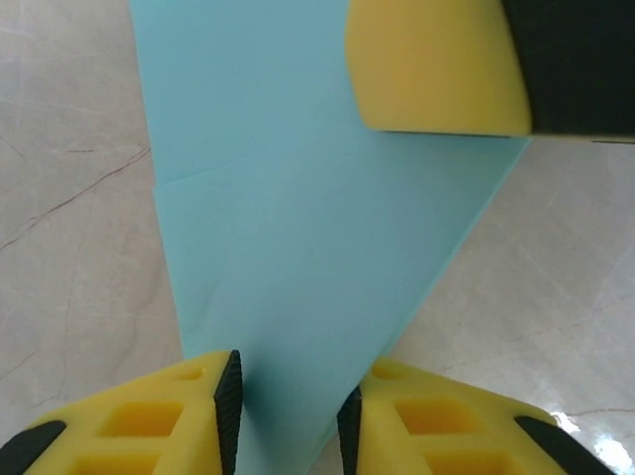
Input: How far do you have to raise or lower the gripper, in its own frame, to point straight at the paper located at (311, 225)? Measure in inches. Just the number. Count down as positive.
Output: -1.0
Input: How far does the hand need to go straight ahead to be even with the paper located at (311, 225)? Measure in inches. Just the number.
Output: 0.7
Input: How far do the fingertips need to slide left or right to match up with the paper located at (311, 225)? Measure in inches. Just the number. Use signs: + is left.
Output: -0.2
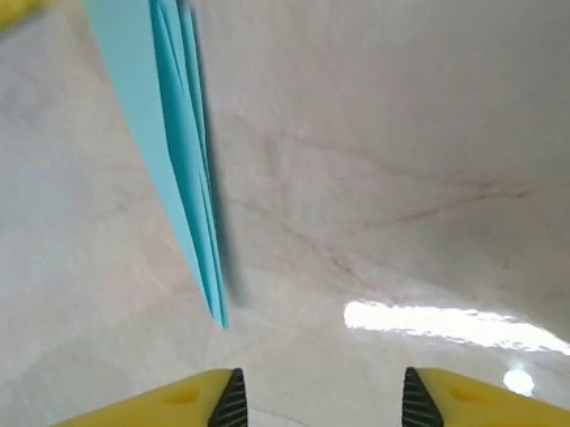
Input: How far do you have to raise or lower the gripper, in its own frame, to point straight at the paper located at (136, 9)? Measure in inches. Just the number. Use signs: + is down.
Output: -2.2
Input: How far does the hand need to go straight ahead to be even with the paper located at (136, 9)? Measure in inches. Just the number.
Output: 3.8
Input: How far do the fingertips need to slide left or right to match up with the paper located at (136, 9)? Measure in inches. Just the number. Use signs: + is left.
Output: 2.2
